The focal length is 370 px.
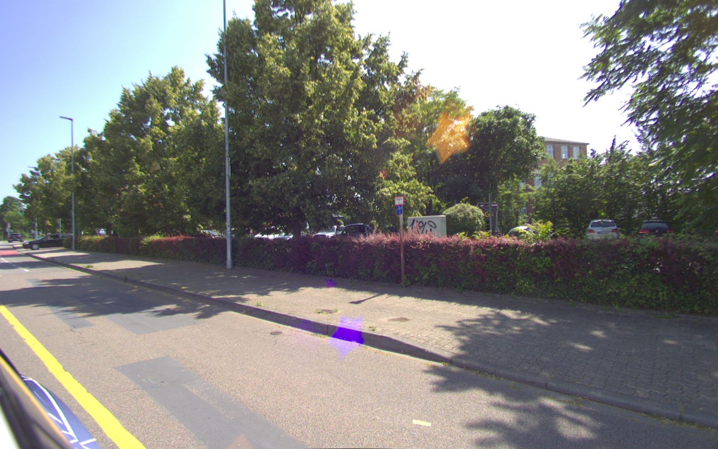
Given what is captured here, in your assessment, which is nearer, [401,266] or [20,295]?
[401,266]

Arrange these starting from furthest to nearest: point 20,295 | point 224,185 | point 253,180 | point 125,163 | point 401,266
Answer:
1. point 125,163
2. point 224,185
3. point 253,180
4. point 20,295
5. point 401,266

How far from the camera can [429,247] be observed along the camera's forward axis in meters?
8.11

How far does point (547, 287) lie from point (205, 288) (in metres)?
7.76

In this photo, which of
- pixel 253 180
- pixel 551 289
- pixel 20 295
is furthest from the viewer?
pixel 253 180

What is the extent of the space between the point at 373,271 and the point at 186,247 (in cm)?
1001

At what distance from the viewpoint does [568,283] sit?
255 inches

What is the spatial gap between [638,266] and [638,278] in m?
0.19

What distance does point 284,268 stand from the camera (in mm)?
11450

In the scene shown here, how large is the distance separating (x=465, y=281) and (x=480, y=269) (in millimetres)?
468

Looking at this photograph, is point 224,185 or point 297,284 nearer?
point 297,284

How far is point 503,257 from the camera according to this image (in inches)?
279

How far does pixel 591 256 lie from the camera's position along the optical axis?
6.25 meters

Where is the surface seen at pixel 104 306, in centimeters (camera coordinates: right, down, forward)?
(-518, 169, 775)

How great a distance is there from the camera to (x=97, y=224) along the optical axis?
30.6m

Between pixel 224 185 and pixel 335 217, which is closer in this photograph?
pixel 335 217

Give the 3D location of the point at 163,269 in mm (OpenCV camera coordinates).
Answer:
(-7067, 1663, 13848)

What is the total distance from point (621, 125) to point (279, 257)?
1161 centimetres

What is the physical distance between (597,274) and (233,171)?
11308 mm

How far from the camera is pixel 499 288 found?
7.21m

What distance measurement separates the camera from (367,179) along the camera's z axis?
37.1 ft

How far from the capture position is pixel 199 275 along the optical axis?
38.7 feet

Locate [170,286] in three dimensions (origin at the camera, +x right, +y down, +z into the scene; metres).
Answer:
(-4.77, 1.61, 9.74)
